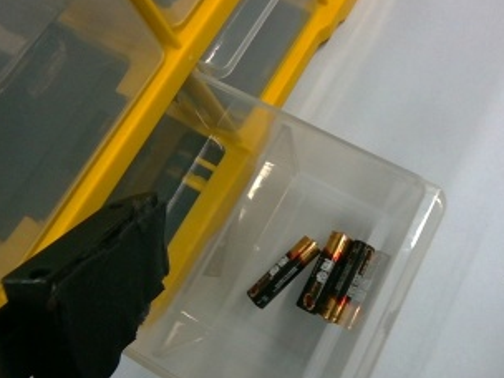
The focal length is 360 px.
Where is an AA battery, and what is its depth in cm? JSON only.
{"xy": [300, 256], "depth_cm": 21.2}
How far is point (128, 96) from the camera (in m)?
0.14
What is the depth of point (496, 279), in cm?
22.6
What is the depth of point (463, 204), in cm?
24.0
